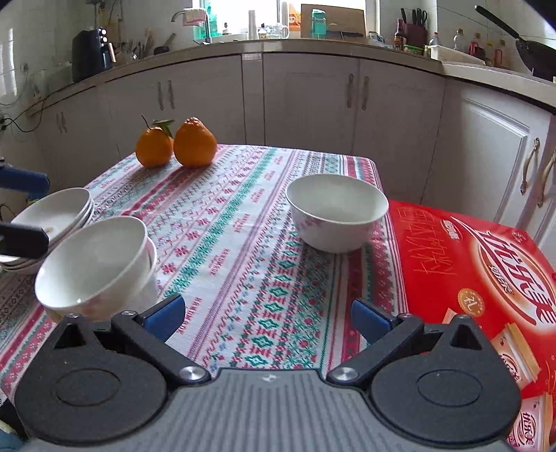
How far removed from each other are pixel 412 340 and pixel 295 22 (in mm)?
1542

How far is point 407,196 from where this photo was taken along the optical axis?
1.081 m

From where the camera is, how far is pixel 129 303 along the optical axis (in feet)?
0.494

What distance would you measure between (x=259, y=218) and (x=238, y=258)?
0.246 feet

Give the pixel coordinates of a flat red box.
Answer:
(480, 278)

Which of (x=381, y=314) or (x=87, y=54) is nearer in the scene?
(x=381, y=314)

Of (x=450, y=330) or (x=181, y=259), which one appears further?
(x=181, y=259)

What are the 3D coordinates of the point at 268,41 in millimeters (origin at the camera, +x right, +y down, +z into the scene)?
(-2, -742, 769)

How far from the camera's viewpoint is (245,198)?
364mm

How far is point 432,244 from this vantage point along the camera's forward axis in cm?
28.8

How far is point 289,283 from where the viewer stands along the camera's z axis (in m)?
0.237

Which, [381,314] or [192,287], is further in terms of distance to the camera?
[192,287]

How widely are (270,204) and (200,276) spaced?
150 millimetres

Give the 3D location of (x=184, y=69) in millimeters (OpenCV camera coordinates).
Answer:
(-364, -727, 897)

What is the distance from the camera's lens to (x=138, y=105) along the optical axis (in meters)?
1.022

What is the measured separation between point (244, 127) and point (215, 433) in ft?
3.712

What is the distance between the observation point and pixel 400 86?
2.600 feet

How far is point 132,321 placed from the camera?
0.267 feet
